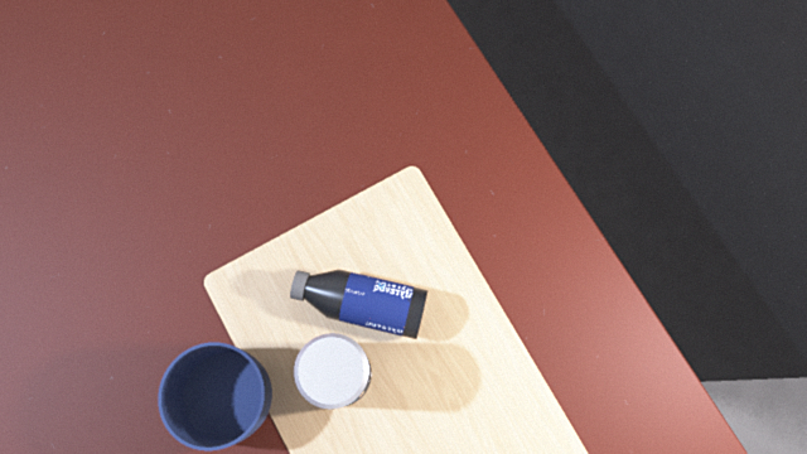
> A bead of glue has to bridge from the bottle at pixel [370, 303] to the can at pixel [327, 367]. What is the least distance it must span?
0.018 meters
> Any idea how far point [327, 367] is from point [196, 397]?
0.188 meters
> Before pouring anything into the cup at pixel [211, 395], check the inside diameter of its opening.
0.094 meters
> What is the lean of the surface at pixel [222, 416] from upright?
90°
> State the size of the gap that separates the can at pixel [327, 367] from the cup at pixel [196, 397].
0.035 meters
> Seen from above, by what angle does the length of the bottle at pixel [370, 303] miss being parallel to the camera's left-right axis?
13°
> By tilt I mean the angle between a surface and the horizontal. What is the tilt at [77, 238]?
0°
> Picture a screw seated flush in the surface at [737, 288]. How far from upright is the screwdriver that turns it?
90°
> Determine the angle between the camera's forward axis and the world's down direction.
13°
